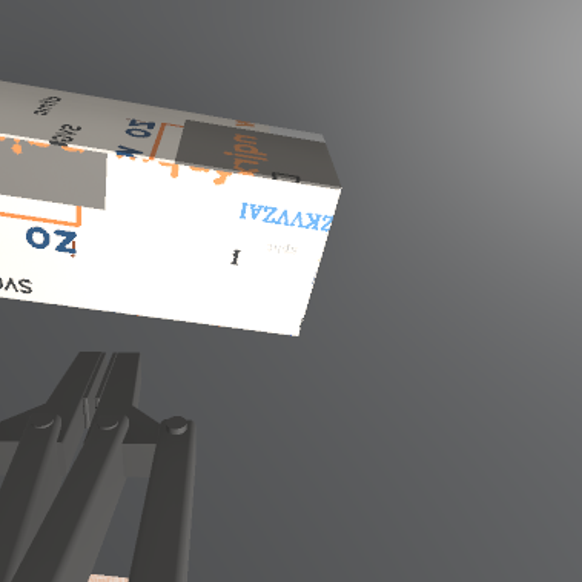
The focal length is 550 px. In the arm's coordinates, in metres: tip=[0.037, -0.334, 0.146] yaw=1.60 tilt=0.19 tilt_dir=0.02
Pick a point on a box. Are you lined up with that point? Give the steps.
Box: at (129, 206)
Going straight down, the gripper lands at: (146, 241)
Offset right in the image ≈ -0.006 m
Offset up in the image ≈ 0.014 m
Image right, in the arm's axes = (cos(yaw), sin(yaw)) = (cos(1.60), sin(1.60)) = (-0.029, 1.000)
Image up, in the arm's axes = (-sin(yaw), cos(yaw)) = (-1.000, -0.029)
Move = offset right × image right + offset up × image up = -0.006 × (-0.029, 1.000) + 0.014 × (-1.000, -0.029) = (-0.014, -0.006) m
Target = tip + move = (0.037, -0.334) + (-0.014, -0.006) = (0.023, -0.340) m
Distance to move = √((-0.014)² + (-0.006)²) = 0.015 m
Lined up (within 0.02 m)? 0.015 < 0.02, so yes
